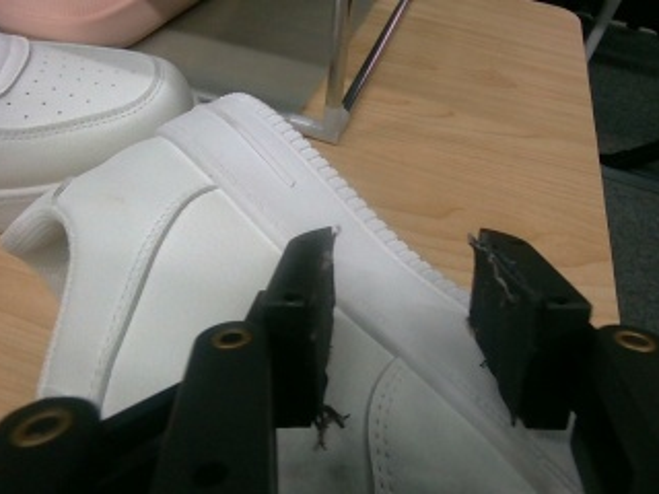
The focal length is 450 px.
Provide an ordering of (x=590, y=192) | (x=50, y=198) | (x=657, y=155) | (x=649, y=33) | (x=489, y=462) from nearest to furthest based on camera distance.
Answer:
(x=489, y=462)
(x=50, y=198)
(x=590, y=192)
(x=657, y=155)
(x=649, y=33)

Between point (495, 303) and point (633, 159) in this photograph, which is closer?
point (495, 303)

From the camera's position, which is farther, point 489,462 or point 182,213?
point 182,213

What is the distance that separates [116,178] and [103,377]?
0.224 ft

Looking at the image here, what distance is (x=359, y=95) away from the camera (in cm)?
32.4

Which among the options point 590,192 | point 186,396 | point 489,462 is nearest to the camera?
point 186,396

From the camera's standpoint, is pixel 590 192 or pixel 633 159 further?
pixel 633 159

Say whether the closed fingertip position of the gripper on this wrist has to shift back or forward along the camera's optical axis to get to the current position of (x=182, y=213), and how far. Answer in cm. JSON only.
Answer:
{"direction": "forward", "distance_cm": 2.4}

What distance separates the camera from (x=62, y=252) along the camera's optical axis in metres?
0.158

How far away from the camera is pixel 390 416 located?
8.7cm

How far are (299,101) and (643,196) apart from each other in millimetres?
1248

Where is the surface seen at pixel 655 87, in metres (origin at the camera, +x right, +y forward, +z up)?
(1.206, 1.563, 0.591)

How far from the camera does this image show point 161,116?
219mm

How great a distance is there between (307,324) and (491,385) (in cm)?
4.3

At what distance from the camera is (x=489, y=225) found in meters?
0.254

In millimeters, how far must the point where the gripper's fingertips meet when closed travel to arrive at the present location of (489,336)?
30

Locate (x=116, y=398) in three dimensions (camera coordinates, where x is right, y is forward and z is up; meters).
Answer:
(-0.041, 0.089, -0.029)

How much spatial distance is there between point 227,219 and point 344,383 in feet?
0.200

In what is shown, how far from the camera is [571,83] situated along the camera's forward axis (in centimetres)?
36.1

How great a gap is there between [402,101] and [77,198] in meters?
0.250

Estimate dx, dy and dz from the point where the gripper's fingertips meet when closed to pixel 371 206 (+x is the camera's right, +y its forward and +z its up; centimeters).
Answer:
(0.8, 14.6, 3.0)

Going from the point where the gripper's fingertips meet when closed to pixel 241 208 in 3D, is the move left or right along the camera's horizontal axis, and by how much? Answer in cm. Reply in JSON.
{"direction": "left", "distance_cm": 4.2}

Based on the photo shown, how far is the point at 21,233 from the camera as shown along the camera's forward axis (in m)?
0.145

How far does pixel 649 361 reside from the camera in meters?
0.061

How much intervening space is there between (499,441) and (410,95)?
0.290 meters

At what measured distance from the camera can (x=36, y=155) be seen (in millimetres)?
203

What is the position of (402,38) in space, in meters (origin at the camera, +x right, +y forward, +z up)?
(0.064, 0.385, 0.182)
